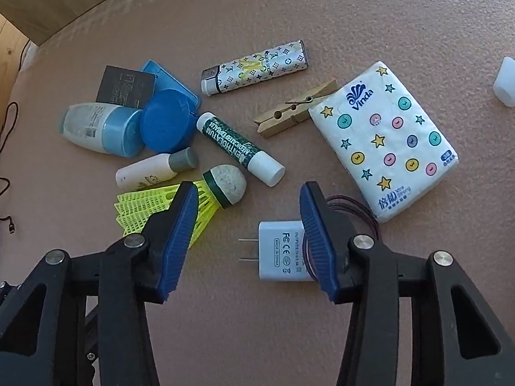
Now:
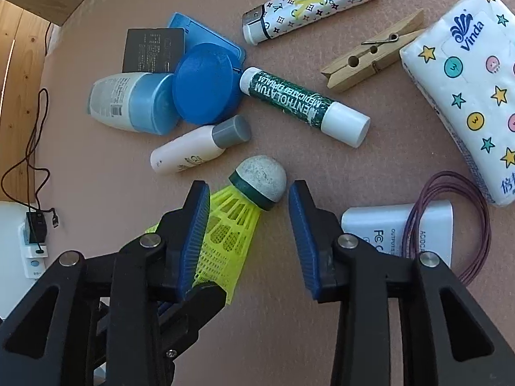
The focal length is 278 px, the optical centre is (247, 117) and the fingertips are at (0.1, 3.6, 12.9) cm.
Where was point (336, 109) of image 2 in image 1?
[260, 156]
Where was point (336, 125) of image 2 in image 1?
[258, 169]
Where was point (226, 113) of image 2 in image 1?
[181, 145]
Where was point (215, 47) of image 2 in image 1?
[178, 93]
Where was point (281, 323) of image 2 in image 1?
[213, 319]
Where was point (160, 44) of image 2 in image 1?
[133, 83]
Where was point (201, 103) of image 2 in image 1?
[162, 135]
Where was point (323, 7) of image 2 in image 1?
[262, 73]
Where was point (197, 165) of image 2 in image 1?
[154, 184]
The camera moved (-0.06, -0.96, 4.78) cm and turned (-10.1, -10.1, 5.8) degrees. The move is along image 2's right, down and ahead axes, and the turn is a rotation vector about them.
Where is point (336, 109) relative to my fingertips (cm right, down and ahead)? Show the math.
Same point in image 1: (260, 156)
Lens distortion: too large to triangulate
Estimated depth ≈ 11.7 cm
Right of the camera ≈ 3.9 cm
Down from the camera ≈ -0.4 cm
Offset = (right, down, depth) - fingertips = (3.9, -0.4, 11.7) - (0.1, 3.6, 12.9) = (3.8, -4.0, -1.2) cm
If I closed now, would that point be between the fingertips? no
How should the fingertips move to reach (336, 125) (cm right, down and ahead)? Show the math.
Same point in image 1: (258, 169)
Lens distortion: too large to triangulate
Estimated depth ≈ 11.5 cm
Right of the camera = (x - centre x) × depth / focal length = (336 - 247) × 11.5 / 278 = 3.7 cm
Down from the camera = (y - centre y) × depth / focal length = (125 - 117) × 11.5 / 278 = 0.3 cm
Offset = (right, down, depth) - fingertips = (3.7, 0.3, 11.5) - (0.1, 3.6, 12.9) = (3.6, -3.3, -1.4) cm
If I closed now, would that point be between the fingertips? no
